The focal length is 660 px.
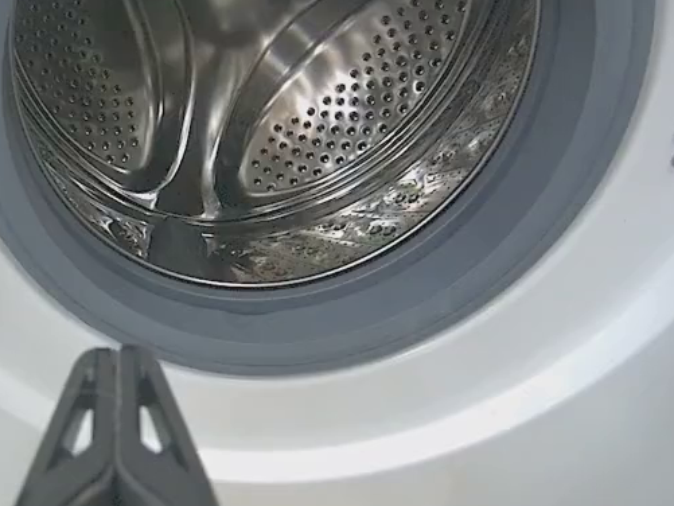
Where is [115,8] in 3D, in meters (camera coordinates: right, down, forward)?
(-0.216, -0.243, 0.640)

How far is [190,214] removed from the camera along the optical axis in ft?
2.507

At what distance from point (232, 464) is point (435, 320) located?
0.167m

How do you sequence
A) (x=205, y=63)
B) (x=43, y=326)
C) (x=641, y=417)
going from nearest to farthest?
(x=43, y=326) < (x=641, y=417) < (x=205, y=63)

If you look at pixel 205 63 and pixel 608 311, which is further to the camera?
pixel 205 63

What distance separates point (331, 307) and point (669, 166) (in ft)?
0.636

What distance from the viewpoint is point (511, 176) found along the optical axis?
1.395 ft

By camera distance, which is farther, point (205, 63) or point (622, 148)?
point (205, 63)

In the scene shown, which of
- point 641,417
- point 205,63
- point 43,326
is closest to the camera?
point 43,326

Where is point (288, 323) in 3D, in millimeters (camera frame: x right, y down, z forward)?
(-33, 46, 443)

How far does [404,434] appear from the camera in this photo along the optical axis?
46.6cm

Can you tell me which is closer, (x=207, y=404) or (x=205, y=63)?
(x=207, y=404)

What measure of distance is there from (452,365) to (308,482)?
4.86 inches

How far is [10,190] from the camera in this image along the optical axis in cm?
33.2

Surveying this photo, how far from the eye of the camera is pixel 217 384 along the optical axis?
0.426 meters

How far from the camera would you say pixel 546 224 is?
1.328ft

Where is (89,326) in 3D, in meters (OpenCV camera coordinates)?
(-0.153, 0.045, 0.391)

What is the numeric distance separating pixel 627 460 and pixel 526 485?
0.063m

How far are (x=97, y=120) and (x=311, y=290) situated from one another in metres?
0.351

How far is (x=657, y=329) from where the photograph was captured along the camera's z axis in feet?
1.411

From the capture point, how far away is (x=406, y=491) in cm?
47.3

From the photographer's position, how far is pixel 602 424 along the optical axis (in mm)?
465

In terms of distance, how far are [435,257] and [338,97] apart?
0.342 meters
